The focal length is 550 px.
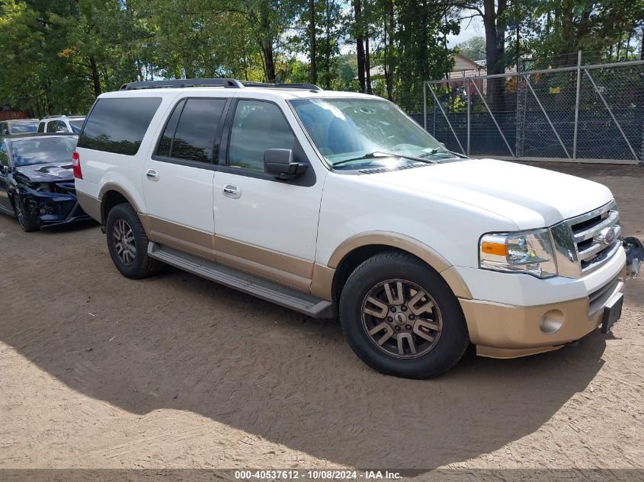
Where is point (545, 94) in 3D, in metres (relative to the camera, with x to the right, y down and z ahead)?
(5.85, -3.85, 14.34)

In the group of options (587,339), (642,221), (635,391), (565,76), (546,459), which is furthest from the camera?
(565,76)

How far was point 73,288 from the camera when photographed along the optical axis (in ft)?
19.6

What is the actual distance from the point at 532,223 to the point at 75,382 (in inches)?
128

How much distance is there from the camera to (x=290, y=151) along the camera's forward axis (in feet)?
12.8

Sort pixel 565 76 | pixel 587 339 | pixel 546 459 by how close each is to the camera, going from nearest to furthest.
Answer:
1. pixel 546 459
2. pixel 587 339
3. pixel 565 76

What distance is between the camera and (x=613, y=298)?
360cm

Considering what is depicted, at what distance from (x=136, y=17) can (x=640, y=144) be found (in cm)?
1998

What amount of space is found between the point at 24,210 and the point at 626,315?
8500 millimetres

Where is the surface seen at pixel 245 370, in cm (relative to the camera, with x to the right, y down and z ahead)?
(-55, 94, 397)

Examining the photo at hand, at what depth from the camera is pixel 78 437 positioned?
10.5 feet

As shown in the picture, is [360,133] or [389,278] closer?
[389,278]

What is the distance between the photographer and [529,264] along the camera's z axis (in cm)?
319

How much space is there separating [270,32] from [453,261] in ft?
51.0

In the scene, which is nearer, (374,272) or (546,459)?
(546,459)

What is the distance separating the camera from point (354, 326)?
12.4 feet

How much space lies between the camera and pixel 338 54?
66.7ft

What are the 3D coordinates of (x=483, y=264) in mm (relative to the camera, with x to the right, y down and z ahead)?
(947, 138, 3207)

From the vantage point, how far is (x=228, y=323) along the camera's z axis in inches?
190

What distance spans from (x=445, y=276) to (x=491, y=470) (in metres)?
1.11

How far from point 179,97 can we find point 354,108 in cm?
176

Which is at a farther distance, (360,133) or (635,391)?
(360,133)

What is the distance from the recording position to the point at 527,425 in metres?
3.13
